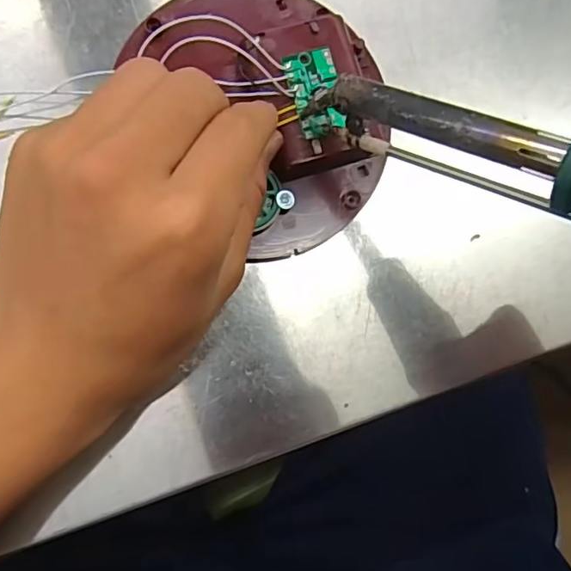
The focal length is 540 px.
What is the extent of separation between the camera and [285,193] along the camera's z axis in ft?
0.74

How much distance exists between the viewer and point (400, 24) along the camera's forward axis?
25.6 cm

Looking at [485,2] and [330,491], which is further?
[330,491]

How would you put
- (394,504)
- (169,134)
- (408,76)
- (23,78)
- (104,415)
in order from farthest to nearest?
(394,504), (408,76), (23,78), (104,415), (169,134)

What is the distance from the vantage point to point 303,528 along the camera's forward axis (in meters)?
0.34

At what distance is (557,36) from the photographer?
0.880 feet

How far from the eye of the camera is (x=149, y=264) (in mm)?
148

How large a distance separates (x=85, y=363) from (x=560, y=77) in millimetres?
252

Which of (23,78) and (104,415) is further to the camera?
(23,78)

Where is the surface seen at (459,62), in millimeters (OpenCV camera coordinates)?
(82, -105, 257)

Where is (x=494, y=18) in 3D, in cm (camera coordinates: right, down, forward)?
(10.1, -12.9, 26.4)

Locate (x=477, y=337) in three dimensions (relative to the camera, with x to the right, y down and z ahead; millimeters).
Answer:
(104, 29, 292)

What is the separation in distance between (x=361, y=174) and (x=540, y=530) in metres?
0.31

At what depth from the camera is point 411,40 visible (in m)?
0.26

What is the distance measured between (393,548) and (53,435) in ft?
0.79

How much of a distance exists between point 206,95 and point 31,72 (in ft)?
0.34

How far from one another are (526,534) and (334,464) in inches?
5.73

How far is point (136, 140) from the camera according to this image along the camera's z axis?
0.15 meters

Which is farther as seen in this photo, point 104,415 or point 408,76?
point 408,76

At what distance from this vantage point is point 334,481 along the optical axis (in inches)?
13.73

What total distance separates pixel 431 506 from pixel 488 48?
26.2 centimetres

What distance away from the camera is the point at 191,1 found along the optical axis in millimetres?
235

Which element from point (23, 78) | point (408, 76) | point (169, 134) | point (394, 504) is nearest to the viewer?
point (169, 134)
